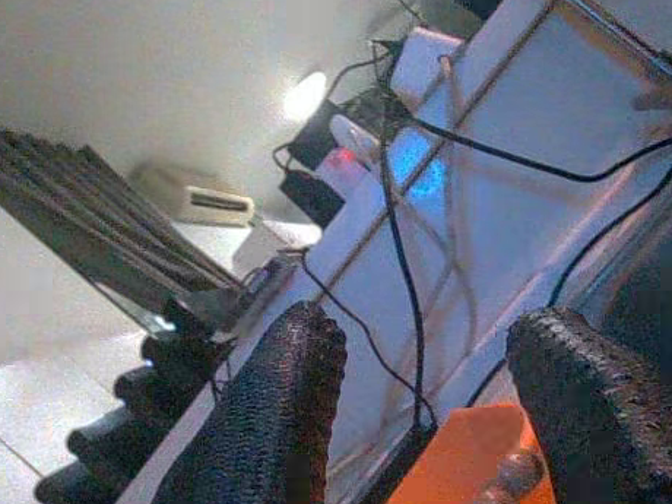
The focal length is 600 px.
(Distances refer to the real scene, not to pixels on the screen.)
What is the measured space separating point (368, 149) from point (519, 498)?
0.548 m

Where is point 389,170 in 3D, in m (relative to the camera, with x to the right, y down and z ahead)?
(0.056, -0.083, 0.604)

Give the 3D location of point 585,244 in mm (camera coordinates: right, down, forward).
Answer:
(247, -7, 562)

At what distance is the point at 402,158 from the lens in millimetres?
603

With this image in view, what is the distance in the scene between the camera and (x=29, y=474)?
2.853ft

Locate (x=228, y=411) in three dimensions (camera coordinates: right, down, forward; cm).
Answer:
(-1.3, 2.0, 7.4)

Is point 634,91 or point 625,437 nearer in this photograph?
point 625,437

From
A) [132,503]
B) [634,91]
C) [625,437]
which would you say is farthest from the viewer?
[132,503]

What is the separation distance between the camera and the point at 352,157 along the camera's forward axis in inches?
26.25

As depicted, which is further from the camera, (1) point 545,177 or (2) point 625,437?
(1) point 545,177

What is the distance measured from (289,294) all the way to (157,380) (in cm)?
25.9

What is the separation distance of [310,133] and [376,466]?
0.385 m

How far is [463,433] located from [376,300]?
1.092ft

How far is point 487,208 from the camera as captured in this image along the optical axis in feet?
1.975

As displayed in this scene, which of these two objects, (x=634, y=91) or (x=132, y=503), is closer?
(x=634, y=91)

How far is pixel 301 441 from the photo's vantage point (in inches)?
2.74

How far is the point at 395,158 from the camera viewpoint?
60.4cm

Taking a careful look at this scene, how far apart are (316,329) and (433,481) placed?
0.792 feet

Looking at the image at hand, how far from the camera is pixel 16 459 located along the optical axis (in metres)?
0.880

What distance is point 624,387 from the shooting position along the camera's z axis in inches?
2.72

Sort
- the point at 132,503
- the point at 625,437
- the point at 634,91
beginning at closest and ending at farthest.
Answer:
the point at 625,437
the point at 634,91
the point at 132,503

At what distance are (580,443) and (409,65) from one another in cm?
54.8

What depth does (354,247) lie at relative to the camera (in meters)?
0.621
